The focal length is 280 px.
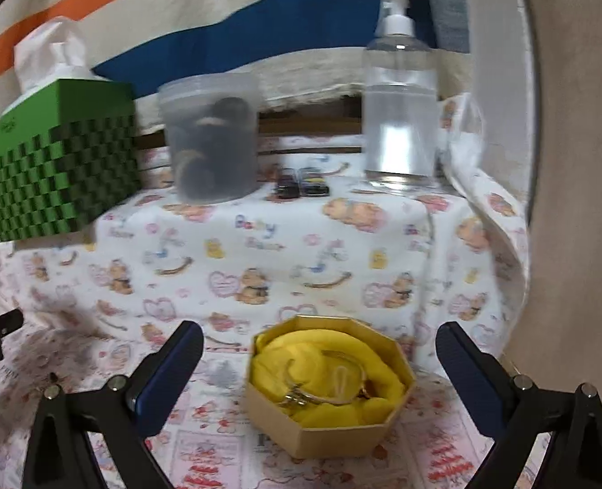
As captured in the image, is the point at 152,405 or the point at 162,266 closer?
the point at 152,405

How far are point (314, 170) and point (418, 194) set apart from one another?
0.114 meters

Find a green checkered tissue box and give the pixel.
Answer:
(59,160)

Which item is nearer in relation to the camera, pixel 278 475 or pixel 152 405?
pixel 152 405

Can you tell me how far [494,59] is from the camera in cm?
17.7

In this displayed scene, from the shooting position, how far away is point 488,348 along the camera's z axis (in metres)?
0.247

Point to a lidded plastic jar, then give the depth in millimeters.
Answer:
[210, 137], 195 millimeters

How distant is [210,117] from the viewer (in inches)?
7.36

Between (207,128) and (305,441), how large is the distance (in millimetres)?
224

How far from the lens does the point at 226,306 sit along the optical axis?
0.770 ft

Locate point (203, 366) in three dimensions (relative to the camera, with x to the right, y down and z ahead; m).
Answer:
(-0.093, 0.114, 0.231)

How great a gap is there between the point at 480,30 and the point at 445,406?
0.352 m

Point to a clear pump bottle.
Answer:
[399, 92]

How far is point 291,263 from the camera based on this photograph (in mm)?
210

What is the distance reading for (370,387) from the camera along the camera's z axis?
0.185 m

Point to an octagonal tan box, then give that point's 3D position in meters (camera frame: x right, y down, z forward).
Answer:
(329,385), at (0.021, 0.109, 0.192)

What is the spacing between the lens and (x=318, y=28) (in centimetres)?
20.0

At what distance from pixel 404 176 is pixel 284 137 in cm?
13.4

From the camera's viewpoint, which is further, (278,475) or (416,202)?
(416,202)

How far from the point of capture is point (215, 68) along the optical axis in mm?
242

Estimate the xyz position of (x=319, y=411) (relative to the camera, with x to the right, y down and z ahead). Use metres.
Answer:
(0.010, 0.104, 0.150)
